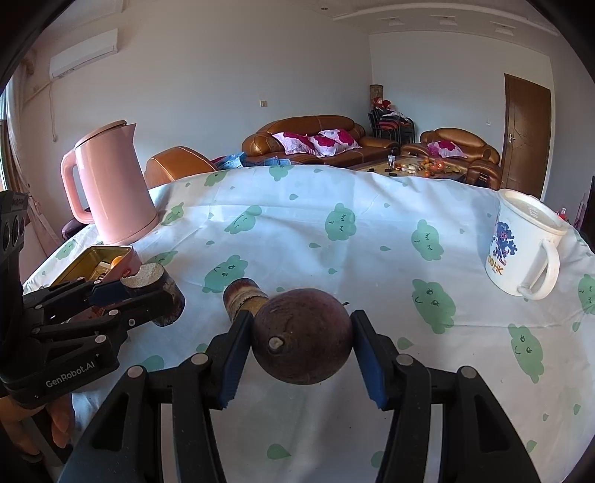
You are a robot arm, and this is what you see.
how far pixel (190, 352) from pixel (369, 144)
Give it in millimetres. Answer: 3410 millimetres
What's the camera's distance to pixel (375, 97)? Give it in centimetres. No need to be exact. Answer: 341 centimetres
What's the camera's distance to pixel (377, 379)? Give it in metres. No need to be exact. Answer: 0.07 metres
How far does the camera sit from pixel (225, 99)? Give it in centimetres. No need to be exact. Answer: 208 centimetres
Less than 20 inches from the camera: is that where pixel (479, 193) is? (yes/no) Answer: yes
